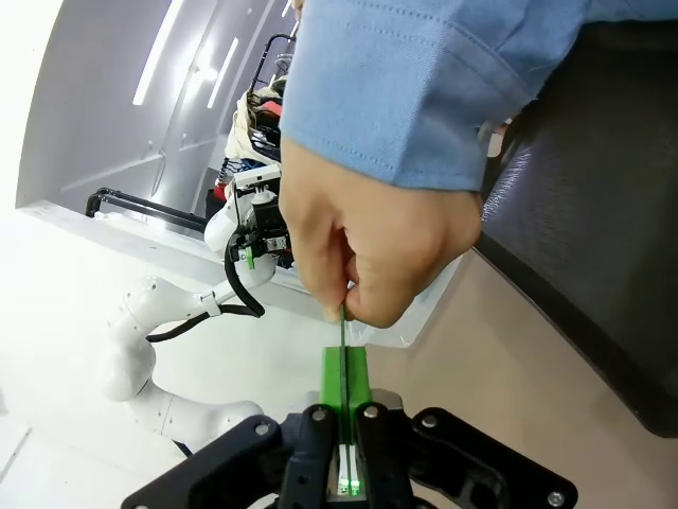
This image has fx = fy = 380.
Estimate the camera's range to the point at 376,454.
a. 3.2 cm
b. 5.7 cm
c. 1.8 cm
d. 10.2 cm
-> d.
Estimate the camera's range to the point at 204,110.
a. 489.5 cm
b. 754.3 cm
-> a.
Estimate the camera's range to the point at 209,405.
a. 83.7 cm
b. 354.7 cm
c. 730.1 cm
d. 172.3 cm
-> a.
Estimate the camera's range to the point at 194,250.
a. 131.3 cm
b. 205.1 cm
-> b.
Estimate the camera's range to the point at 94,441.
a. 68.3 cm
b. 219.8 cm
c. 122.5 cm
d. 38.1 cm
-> b.
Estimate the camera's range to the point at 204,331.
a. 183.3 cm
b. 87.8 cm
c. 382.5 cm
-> a.
